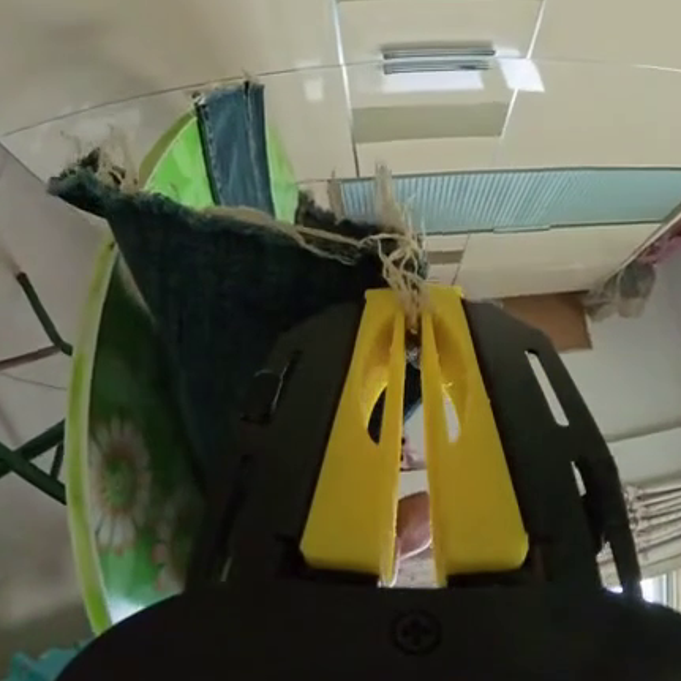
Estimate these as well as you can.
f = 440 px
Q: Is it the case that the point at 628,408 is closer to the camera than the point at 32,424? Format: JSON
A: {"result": false}
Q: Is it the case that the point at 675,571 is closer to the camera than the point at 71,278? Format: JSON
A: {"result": false}
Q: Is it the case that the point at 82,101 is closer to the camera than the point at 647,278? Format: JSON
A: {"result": true}
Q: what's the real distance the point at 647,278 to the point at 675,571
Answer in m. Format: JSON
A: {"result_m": 2.27}
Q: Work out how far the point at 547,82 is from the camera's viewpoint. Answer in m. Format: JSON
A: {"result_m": 0.85}
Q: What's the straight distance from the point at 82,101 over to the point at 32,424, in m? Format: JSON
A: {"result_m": 0.90}
